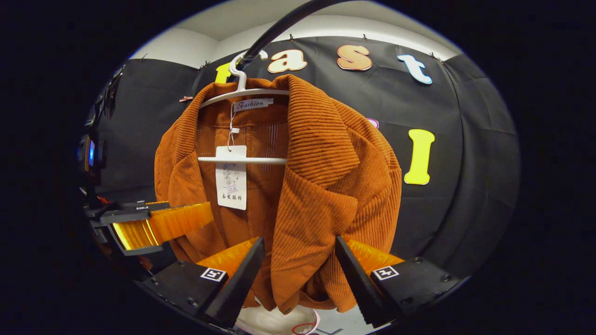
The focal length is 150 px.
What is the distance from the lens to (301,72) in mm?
630

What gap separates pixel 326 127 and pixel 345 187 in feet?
0.209

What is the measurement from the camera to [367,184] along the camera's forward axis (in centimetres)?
12.8

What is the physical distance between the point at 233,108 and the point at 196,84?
3.703 feet

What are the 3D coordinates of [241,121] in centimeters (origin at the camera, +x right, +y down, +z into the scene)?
(-7.6, -7.6, 17.6)

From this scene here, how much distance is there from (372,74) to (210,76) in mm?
1068

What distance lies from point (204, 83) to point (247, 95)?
1.060 meters

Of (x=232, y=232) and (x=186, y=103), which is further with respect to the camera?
(x=186, y=103)

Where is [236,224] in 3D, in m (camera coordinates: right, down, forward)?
(-0.094, 0.091, 0.197)

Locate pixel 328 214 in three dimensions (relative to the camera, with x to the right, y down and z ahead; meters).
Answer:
(0.025, 0.041, 0.120)

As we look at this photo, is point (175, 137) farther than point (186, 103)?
No

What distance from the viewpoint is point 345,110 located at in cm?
14.1

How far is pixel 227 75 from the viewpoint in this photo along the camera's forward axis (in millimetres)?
696

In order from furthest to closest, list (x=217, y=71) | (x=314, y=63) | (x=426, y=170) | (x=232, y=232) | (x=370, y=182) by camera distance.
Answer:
(x=217, y=71) > (x=314, y=63) > (x=426, y=170) > (x=232, y=232) > (x=370, y=182)

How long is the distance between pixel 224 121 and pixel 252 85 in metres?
0.067

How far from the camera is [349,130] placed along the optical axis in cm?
13.9

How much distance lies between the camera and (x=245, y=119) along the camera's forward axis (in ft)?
0.574

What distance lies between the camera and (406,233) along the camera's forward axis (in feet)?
1.850

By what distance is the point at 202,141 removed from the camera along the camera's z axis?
6.96 inches

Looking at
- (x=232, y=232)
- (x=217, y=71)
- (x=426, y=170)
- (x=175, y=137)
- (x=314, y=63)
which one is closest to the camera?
(x=175, y=137)

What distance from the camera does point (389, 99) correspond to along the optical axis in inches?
21.16

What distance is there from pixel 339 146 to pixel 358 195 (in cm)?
5.5

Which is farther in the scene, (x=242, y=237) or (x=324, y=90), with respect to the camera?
(x=324, y=90)
